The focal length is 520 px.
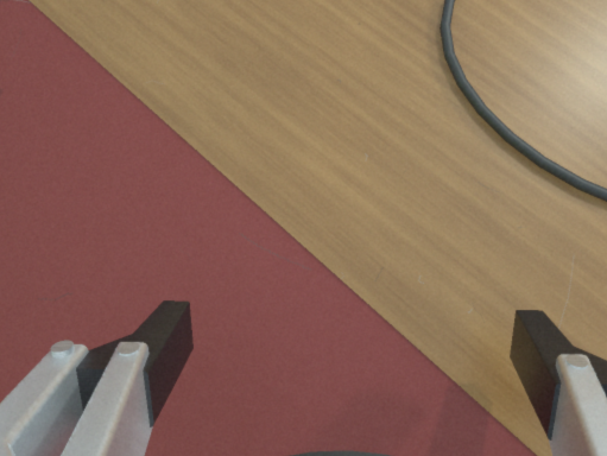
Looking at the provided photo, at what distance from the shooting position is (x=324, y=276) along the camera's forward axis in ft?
0.572

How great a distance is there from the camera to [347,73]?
0.192 meters

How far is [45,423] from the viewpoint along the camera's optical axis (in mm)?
110

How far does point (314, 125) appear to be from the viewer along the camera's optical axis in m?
0.188

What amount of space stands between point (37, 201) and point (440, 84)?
0.502ft

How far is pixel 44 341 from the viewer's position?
0.599 ft

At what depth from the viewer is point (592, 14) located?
0.603 feet

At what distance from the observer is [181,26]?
0.680 feet

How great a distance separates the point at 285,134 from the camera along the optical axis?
0.189 meters

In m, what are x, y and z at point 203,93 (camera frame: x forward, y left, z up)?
(0.198, 0.038, 0.051)

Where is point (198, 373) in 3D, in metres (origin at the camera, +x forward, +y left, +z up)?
(0.172, 0.033, -0.046)

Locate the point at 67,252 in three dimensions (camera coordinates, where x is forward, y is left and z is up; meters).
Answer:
(0.190, 0.082, -0.008)

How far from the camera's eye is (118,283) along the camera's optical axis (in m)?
0.184
